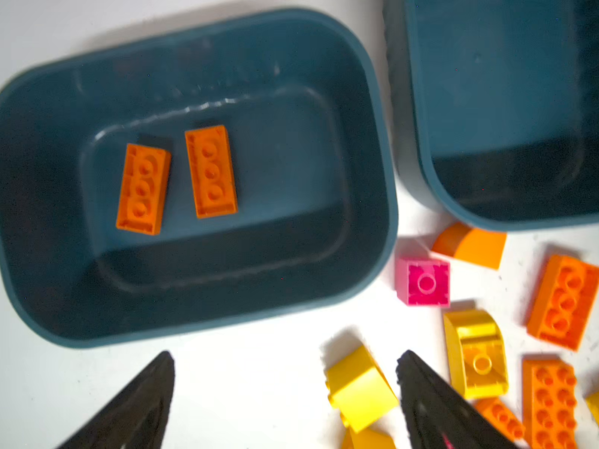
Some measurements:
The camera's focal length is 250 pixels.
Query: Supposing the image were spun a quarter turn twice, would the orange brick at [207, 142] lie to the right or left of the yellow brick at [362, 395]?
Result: right
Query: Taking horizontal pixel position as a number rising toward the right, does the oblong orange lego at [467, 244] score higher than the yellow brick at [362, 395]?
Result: yes
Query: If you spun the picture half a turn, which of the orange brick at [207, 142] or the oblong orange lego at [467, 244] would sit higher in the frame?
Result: the oblong orange lego
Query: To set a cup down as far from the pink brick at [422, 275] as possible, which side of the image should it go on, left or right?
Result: left
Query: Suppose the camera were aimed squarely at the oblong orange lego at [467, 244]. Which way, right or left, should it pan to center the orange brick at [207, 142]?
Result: left
